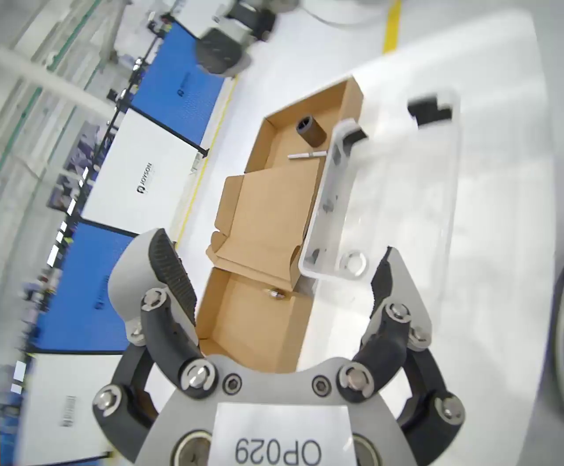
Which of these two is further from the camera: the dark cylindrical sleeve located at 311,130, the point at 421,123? Farther: the dark cylindrical sleeve located at 311,130
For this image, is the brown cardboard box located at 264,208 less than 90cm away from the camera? Yes
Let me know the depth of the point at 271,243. It's about 19.7in away.
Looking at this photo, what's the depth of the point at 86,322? Around 91.5in.
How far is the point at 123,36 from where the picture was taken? About 144.1in.
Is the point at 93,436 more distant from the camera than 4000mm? No
